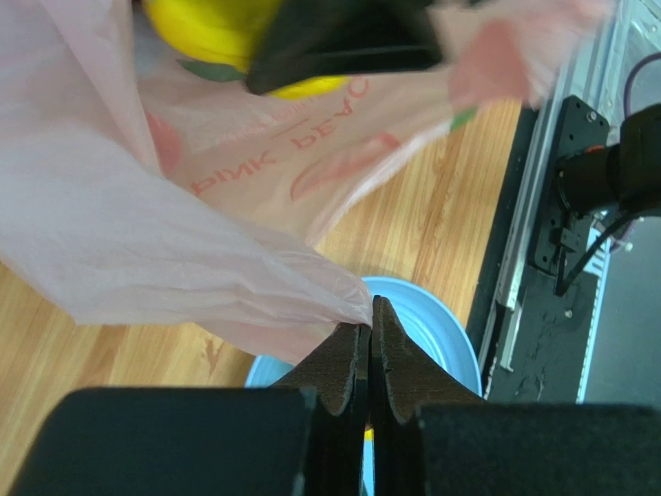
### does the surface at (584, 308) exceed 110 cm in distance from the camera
No.

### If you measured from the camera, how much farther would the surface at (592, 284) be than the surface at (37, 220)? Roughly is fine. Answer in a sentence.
That's about 32 cm.

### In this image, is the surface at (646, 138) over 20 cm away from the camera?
Yes.

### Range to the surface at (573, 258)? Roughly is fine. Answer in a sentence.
The surface at (573, 258) sits about 44 cm away.

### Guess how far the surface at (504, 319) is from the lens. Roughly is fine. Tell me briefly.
About 41 cm.

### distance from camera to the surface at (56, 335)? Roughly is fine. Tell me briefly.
Somewhere near 28 cm.

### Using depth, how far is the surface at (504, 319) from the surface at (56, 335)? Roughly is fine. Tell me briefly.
Close to 35 cm.

